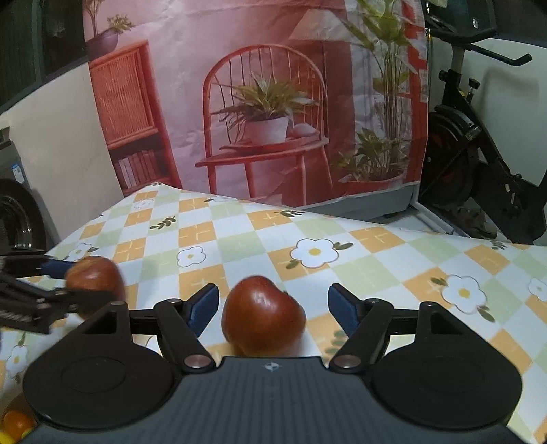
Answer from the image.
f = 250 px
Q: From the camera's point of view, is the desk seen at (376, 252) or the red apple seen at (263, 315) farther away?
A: the desk
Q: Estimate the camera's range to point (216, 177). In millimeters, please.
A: 834 mm
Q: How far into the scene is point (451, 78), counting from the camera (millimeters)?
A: 762 mm
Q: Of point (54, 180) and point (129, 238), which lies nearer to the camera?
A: point (129, 238)
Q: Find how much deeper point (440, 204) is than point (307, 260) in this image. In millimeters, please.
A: 757 mm
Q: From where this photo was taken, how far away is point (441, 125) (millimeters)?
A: 898 mm
